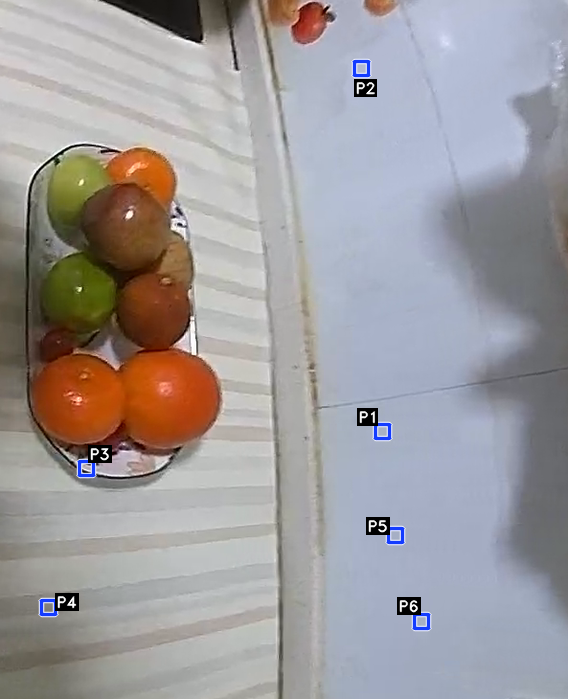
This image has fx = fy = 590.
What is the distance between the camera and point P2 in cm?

57.6 centimeters.

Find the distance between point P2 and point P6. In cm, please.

53.5 centimeters.

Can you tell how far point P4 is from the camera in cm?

37.5 centimeters.

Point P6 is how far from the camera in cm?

47.1 centimeters.

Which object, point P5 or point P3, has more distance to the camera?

Point P5.

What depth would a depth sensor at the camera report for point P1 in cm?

52.9 centimeters.

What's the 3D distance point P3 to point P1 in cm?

26.4 centimeters.

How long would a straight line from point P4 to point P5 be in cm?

29.9 centimeters.

